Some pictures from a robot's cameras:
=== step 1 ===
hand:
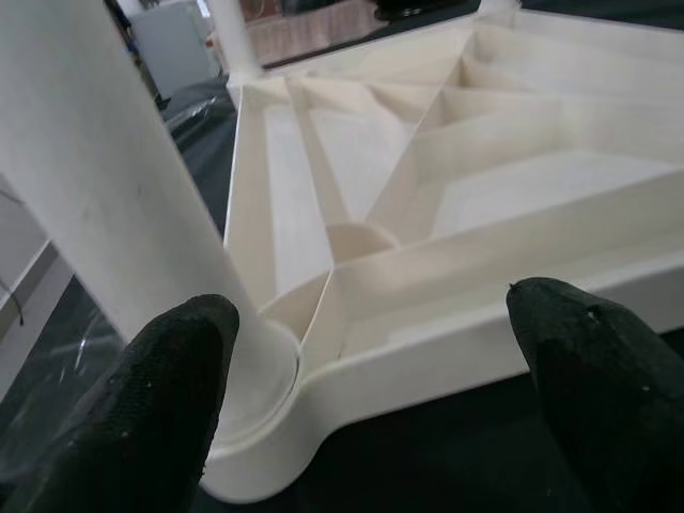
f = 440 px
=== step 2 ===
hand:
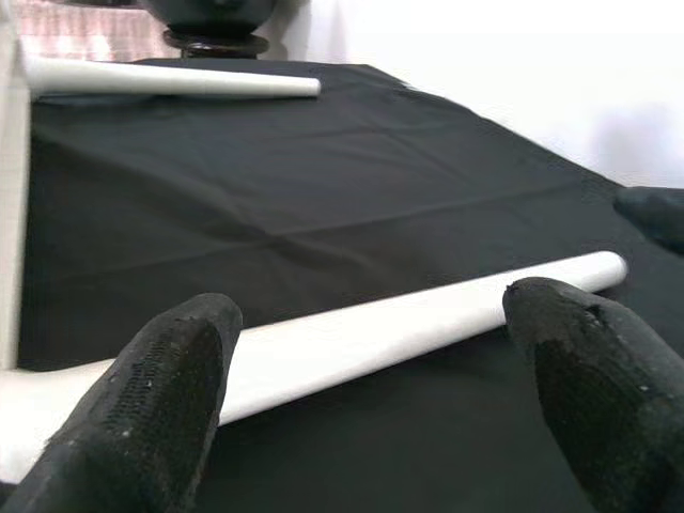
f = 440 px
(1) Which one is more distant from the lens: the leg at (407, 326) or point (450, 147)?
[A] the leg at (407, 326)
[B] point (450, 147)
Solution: B
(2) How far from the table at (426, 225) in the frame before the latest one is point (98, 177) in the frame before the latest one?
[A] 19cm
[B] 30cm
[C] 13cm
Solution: A
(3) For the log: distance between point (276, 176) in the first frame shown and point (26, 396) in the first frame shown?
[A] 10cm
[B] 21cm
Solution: B
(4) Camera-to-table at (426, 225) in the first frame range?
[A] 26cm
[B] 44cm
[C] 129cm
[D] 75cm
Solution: A
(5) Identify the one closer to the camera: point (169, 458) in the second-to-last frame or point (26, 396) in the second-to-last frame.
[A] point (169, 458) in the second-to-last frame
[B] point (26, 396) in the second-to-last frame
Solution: A
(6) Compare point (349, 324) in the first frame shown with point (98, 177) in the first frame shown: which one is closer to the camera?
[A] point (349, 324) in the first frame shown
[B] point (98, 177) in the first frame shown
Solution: B
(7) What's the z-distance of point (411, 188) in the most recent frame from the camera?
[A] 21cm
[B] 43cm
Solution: B
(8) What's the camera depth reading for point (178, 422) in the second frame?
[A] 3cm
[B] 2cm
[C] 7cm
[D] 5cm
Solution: C
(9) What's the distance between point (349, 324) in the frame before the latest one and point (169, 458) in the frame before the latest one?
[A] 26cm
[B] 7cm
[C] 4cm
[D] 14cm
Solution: D
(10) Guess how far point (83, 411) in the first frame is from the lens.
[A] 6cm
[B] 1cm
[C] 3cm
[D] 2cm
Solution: A
